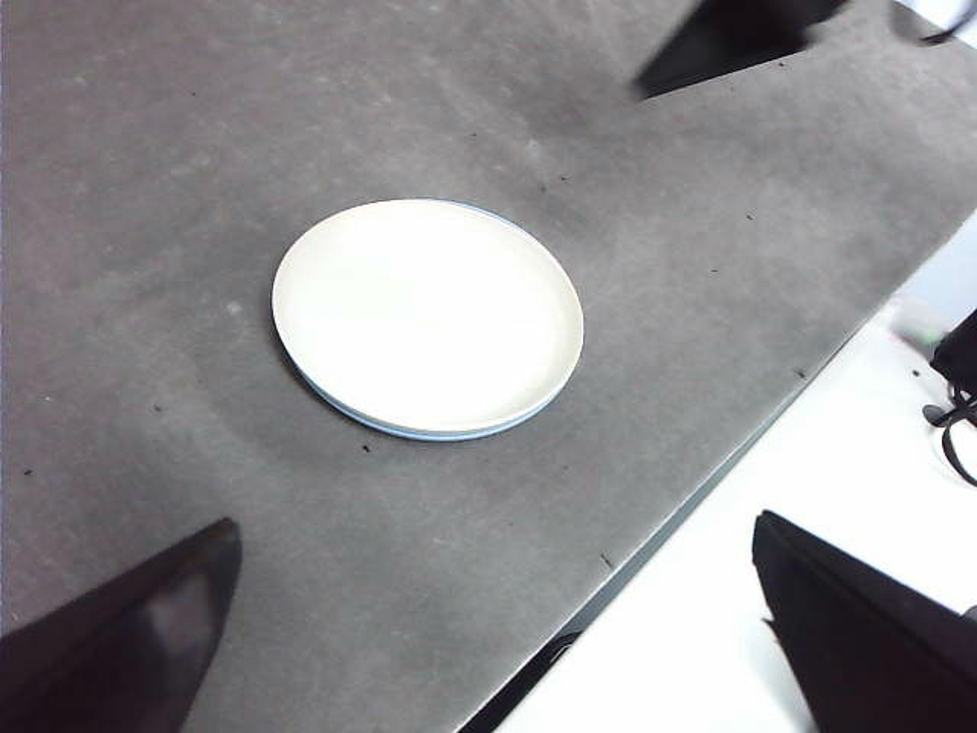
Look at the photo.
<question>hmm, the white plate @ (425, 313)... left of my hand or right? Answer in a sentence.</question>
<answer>I'd say left.</answer>
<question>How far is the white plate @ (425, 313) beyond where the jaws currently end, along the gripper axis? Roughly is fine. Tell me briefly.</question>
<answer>About 357 mm, forward only.</answer>
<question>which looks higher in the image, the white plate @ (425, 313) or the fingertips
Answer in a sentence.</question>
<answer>The white plate @ (425, 313) is higher in the image.</answer>
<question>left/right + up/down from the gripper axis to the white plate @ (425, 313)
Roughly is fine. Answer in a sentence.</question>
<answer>It's 53 mm to the left and 62 mm down in the gripper's frame.</answer>
